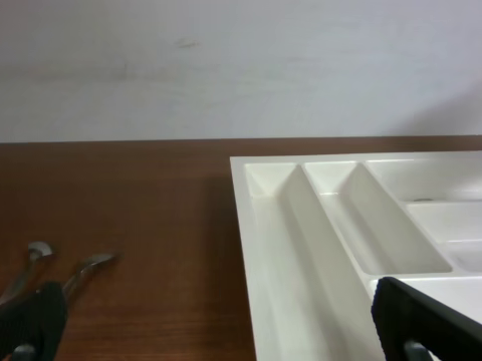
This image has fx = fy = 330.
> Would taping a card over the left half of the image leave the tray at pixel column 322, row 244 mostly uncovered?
Yes
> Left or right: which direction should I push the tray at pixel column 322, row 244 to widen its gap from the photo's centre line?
Right
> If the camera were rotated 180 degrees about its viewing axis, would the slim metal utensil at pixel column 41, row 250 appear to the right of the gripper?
Yes
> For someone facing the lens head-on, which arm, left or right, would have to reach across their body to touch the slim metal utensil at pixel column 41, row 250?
Left
